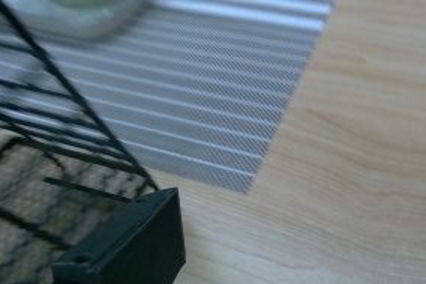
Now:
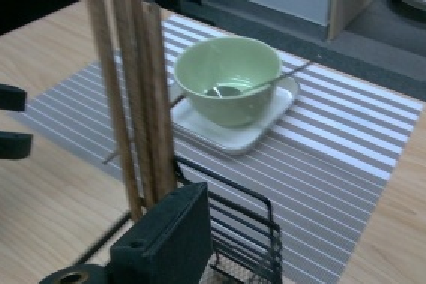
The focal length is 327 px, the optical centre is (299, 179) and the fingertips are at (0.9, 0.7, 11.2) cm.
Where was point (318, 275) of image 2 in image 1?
[228, 162]
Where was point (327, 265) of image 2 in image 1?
[241, 146]
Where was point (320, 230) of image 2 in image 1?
[227, 104]
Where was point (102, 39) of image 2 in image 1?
out of view
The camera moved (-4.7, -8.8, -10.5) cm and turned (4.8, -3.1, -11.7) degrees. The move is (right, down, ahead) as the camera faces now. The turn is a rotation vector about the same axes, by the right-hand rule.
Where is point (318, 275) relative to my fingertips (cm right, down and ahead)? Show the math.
Match in image 1: (228, 162)
Lens distortion: small
With the camera's turn undone = (228, 162) rotated by (-4.8, 3.1, 11.7) degrees = (248, 177)
Shift in y = 177 - 275 = -98 px
Pixels from centre = 177 - 179 = -2 px
Depth = (focal length · move down - pixels from centre · move ahead) / shift = (327 · (-8.8) - (-2) · (-10.5)) / (-98) = (-2877.6 - 21) / (-98) = -2898.6 / (-98) = 29.6 cm
Right of the camera = (x - centre x) · depth / focal length = (318 - 299) · 29.6 / 327 = 1.7 cm
Down from the camera = (y - centre y) · depth / focal length = (275 - 179) · 29.6 / 327 = 8.7 cm
Offset = (right, down, depth) - fingertips = (1.7, 8.7, 29.6) - (0.9, 0.7, 11.2) = (0.8, 8.0, 18.4) cm
Between the fingers? no
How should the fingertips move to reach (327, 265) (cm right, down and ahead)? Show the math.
Match in image 1: (241, 146)
Lens distortion: small
With the camera's turn undone = (241, 146) rotated by (-4.8, 3.1, 11.7) degrees = (264, 164)
Shift in y = 164 - 265 = -101 px
Pixels from centre = 164 - 179 = -15 px
Depth = (focal length · move down - pixels from centre · move ahead) / shift = (327 · (-8.8) - (-15) · (-10.5)) / (-101) = (-2877.6 - 157.5) / (-101) = -3035.1 / (-101) = 30.1 cm
Right of the camera = (x - centre x) · depth / focal length = (327 - 299) · 30.1 / 327 = 2.6 cm
Down from the camera = (y - centre y) · depth / focal length = (265 - 179) · 30.1 / 327 = 7.9 cm
Offset = (right, down, depth) - fingertips = (2.6, 7.9, 30.1) - (0.9, 0.7, 11.2) = (1.7, 7.2, 18.9) cm
Between the fingers? no
